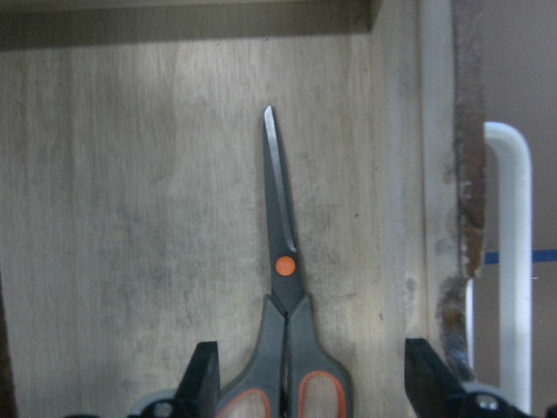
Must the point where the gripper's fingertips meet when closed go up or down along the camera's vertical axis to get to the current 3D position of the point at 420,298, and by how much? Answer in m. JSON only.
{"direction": "up", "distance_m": 0.020}

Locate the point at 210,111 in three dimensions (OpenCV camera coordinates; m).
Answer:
(-0.035, -0.050, 0.204)

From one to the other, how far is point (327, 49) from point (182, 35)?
0.073 m

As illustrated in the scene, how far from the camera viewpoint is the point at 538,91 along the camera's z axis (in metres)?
0.318

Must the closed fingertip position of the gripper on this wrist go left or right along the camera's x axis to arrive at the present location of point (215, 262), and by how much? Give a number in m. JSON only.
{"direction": "left", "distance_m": 0.045}

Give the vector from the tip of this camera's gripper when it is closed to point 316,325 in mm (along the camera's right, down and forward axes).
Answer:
(7, 3, 53)

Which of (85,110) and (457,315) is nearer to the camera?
(457,315)

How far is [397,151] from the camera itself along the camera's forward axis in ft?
0.589

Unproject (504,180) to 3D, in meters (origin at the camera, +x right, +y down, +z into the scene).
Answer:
(0.100, -0.013, 0.179)

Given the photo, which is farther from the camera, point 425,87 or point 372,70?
point 372,70

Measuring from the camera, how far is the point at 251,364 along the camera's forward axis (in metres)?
0.204

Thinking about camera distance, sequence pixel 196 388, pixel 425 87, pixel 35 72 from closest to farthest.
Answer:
pixel 196 388 → pixel 425 87 → pixel 35 72

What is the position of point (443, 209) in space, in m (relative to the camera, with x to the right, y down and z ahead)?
(0.063, 0.000, 0.154)

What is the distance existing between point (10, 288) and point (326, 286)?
0.528 ft

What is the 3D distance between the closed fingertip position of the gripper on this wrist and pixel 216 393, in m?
0.040

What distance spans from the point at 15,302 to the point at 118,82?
0.123m

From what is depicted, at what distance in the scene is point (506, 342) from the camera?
0.184 m

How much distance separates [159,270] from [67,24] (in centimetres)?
12.9

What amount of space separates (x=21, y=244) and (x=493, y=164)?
23.6cm

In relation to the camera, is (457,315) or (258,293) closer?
(457,315)

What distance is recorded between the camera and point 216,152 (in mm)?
205

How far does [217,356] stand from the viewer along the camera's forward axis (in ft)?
0.468

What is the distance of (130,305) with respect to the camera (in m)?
0.207

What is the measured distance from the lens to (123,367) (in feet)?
0.682

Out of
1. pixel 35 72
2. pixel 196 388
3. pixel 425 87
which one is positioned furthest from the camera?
pixel 35 72

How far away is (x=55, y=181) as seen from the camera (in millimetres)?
202

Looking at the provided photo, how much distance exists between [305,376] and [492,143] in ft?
0.459
